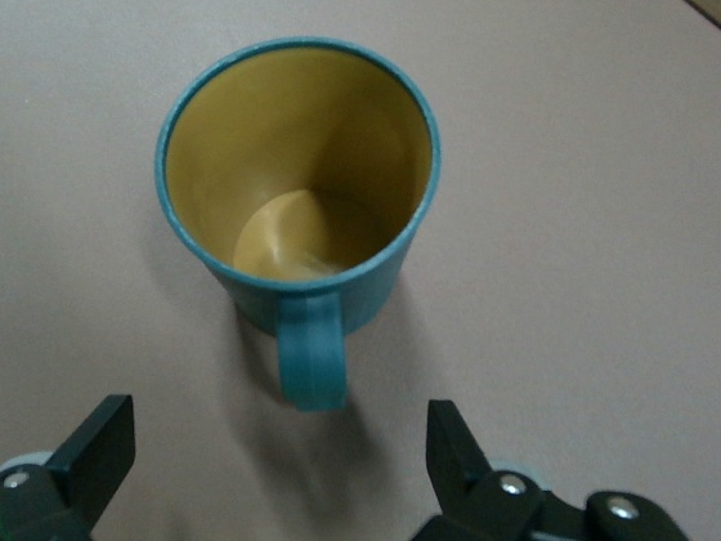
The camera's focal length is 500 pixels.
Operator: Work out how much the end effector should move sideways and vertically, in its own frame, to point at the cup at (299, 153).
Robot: right 0.4 cm; up 9.3 cm
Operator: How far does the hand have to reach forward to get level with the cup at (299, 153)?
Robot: 5.6 cm
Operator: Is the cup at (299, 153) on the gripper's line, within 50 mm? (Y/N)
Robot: N
